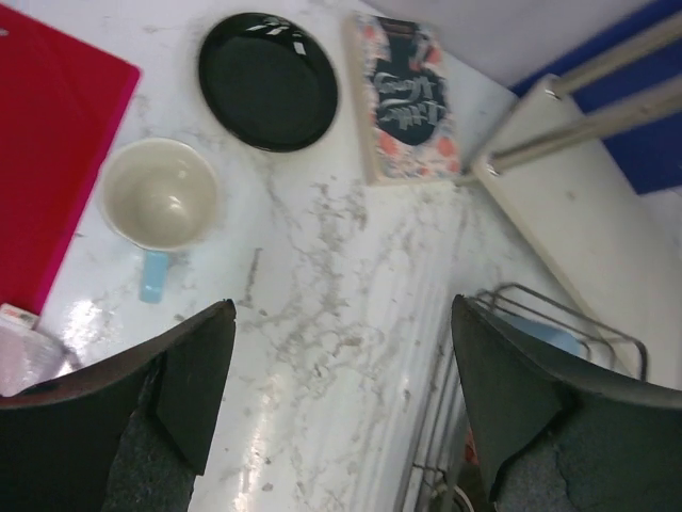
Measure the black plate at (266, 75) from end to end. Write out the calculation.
Physical size: about 14.8 cm
Edges: (213, 27), (321, 135)
Apparent size = sqrt((321 - 213)^2 + (135 - 27)^2) = 153 px
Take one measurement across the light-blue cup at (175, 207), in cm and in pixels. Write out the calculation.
Physical size: about 7.4 cm
Edges: (119, 234), (217, 189)
Apparent size = sqrt((217 - 119)^2 + (234 - 189)^2) = 108 px
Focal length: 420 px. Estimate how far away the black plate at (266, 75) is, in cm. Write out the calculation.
Distance = focal length * physical size / apparent size = 420 * 14.8 / 153 = 40.6 cm
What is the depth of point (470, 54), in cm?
56.5
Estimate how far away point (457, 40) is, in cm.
54.6
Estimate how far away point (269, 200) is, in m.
0.441
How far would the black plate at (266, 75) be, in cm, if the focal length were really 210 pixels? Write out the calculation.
Distance = focal length * physical size / apparent size = 210 * 14.8 / 153 = 20.3 cm
